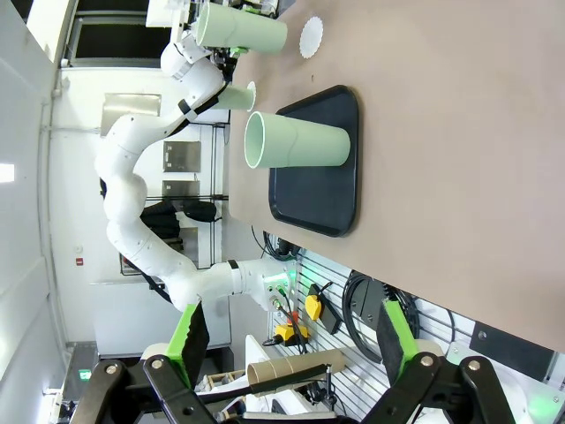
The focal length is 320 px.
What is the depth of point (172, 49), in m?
0.62
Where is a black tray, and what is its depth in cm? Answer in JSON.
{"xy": [311, 198], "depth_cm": 63.8}
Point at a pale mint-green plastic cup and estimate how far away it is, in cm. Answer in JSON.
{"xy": [279, 141], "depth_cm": 44.8}
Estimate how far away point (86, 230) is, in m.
3.79
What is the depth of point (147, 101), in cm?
389.8
